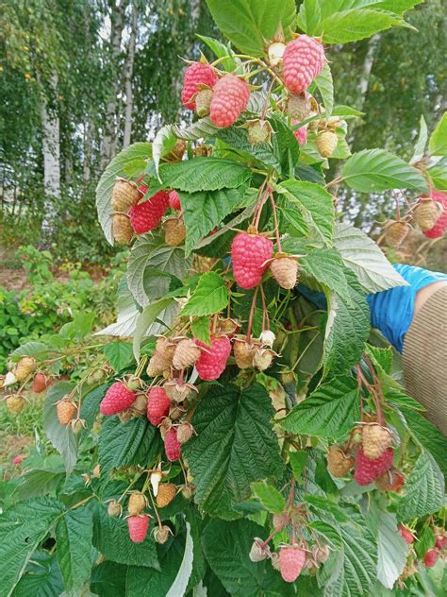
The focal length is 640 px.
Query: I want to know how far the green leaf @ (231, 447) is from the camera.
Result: 39.7 centimetres
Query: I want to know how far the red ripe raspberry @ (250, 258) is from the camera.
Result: 32.0 centimetres
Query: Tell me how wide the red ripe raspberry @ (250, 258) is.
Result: 2.0 centimetres
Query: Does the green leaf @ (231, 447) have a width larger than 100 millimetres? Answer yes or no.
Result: no
